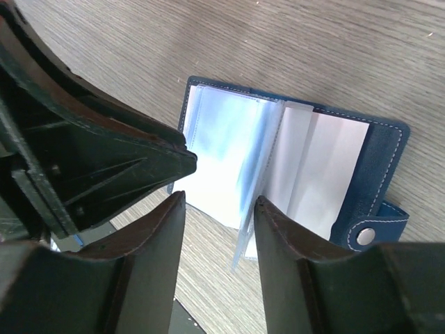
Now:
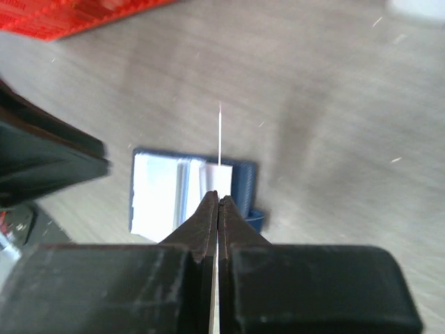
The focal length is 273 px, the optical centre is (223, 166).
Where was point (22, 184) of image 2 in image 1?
moved
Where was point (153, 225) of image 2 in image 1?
[210, 194]
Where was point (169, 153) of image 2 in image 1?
[241, 89]
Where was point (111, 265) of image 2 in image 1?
on the gripper
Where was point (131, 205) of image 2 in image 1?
hidden
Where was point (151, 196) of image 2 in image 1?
[210, 152]
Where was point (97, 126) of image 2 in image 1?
[134, 53]
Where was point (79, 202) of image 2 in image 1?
hidden
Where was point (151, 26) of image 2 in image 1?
out of view
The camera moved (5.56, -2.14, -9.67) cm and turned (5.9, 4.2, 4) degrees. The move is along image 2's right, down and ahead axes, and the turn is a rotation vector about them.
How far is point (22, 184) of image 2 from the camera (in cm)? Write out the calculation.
Same point in image 1: it moved, so can't triangulate
Depth: about 19.4 cm
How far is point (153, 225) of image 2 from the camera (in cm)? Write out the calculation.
Same point in image 1: (210, 194)
Lens distortion: small
Without the rotation = (210, 194) rotated by (-5.9, -4.2, -4) degrees = (192, 225)
Shift in x = 192 - 153 = 39 px
Pixels from centre = 192 - 223 = -31 px
Depth = (focal length * move right - pixels from centre * move ahead) / shift = (273 * 5.56 - (-31) * (-9.67)) / 39 = (1517.88 - 299.77) / 39 = 1218.11 / 39 = 31.2 cm
